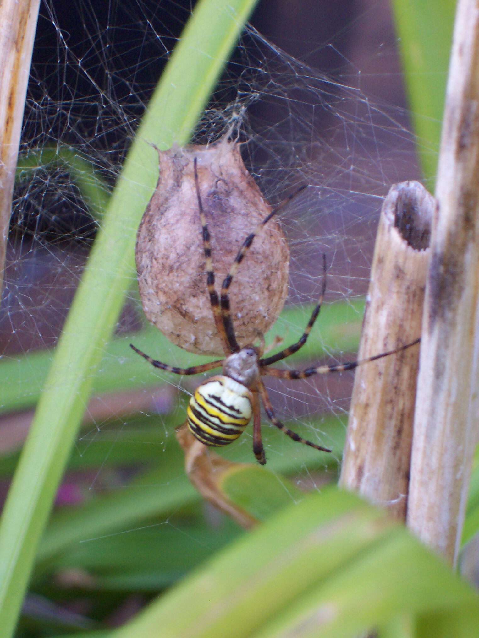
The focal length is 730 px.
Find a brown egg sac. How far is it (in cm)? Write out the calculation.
Location: (186, 250)
Opposite edges: (201, 147), (216, 353)
Size in the image = √((216 − 201)² + (353 − 147)²) = 207 px
True size ≈ 2.6 cm
Distance from the camera = focal length × true size / size in the image = 730 × 2.6 / 207 = 9.2 cm
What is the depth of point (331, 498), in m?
0.058
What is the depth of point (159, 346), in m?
0.129
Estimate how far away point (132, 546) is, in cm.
13.5
